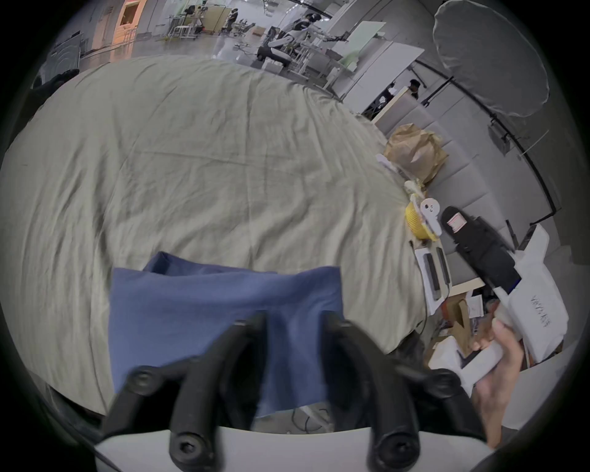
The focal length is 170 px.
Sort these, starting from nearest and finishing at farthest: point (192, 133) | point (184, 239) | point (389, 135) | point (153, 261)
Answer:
1. point (153, 261)
2. point (184, 239)
3. point (192, 133)
4. point (389, 135)

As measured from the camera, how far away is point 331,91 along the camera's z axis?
9.652ft

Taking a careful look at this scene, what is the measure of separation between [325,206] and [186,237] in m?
0.24

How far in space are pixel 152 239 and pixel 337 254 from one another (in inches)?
10.84

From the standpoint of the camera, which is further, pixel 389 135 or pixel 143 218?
pixel 389 135

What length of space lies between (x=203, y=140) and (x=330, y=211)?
27.4cm

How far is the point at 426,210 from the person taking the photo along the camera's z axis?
0.48 metres

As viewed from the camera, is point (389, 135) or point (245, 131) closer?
point (245, 131)

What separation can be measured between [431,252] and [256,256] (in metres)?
0.67

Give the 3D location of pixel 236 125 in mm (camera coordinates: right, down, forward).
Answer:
(-125, -239, 314)

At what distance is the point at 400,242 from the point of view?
0.43m

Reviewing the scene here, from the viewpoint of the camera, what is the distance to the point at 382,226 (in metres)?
0.41

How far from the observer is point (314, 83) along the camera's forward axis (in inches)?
108.43

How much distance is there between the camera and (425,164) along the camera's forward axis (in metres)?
0.60

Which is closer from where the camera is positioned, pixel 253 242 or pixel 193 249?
pixel 193 249

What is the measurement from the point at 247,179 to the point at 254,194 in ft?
0.10

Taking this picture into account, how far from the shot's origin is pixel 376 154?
2.113 ft

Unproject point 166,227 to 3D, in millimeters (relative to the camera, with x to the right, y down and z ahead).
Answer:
(-156, -11, 176)

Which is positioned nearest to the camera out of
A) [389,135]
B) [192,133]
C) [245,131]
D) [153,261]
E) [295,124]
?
[153,261]

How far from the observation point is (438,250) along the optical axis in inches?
23.44

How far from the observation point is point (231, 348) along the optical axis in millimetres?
67

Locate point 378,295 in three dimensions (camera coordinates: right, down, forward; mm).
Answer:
(161, 114, 302)

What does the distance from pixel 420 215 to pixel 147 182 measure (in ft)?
2.26
